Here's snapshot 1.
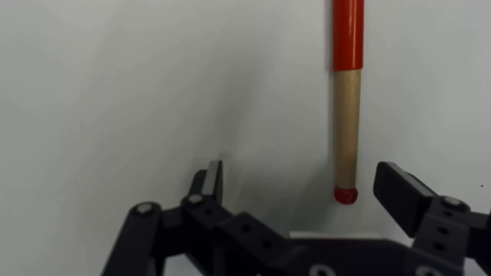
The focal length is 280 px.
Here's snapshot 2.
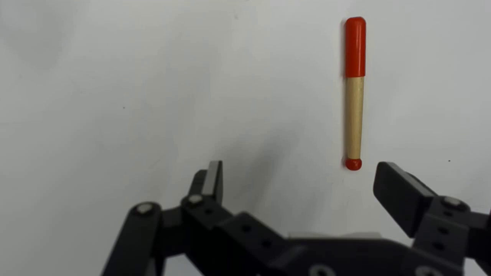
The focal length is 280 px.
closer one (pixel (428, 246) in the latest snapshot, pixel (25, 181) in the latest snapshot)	pixel (428, 246) in the latest snapshot
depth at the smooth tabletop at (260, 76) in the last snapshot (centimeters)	24
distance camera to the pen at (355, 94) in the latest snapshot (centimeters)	24
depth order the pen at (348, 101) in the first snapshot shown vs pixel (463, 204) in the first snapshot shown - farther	pen at (348, 101) in the first snapshot shown
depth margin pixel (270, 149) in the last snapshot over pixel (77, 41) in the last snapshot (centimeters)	4
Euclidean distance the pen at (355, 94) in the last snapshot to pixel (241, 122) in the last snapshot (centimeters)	10
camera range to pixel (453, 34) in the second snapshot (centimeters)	26
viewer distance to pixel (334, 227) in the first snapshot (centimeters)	20
